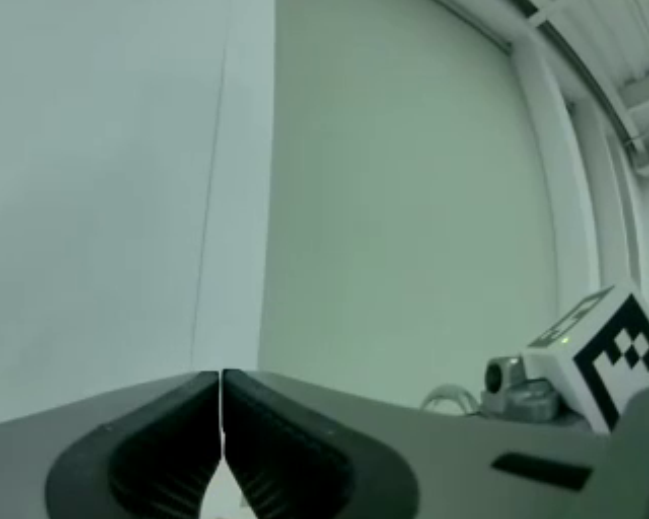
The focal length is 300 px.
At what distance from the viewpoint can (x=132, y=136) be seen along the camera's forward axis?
1.126 ft

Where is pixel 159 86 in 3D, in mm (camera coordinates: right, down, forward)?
(-234, -265, 368)

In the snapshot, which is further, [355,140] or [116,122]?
[355,140]

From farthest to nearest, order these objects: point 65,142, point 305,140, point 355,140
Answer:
1. point 355,140
2. point 305,140
3. point 65,142

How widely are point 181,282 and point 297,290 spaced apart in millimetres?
277

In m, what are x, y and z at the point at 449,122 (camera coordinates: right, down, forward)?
(0.434, -0.438, 0.991)

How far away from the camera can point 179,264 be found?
1.198 feet

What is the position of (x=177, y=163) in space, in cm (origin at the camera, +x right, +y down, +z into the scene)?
(-19.8, -13.5, 37.5)

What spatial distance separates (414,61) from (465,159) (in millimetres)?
365

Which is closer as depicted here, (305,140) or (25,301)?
(25,301)

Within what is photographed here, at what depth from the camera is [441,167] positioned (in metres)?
0.917

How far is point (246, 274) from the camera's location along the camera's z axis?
410mm

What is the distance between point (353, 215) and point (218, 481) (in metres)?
0.569

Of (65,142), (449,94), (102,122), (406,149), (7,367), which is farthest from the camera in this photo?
(449,94)

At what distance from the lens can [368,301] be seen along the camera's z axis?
2.296 feet

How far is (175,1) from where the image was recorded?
39.3 centimetres

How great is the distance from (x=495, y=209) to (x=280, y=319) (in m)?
0.879

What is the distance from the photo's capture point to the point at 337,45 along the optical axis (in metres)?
0.775

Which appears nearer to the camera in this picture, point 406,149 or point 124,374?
point 124,374

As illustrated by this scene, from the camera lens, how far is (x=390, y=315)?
73.2 cm

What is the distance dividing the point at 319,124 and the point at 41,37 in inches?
23.50

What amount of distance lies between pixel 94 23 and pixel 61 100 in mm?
167

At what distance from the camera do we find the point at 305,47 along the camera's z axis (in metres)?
0.711
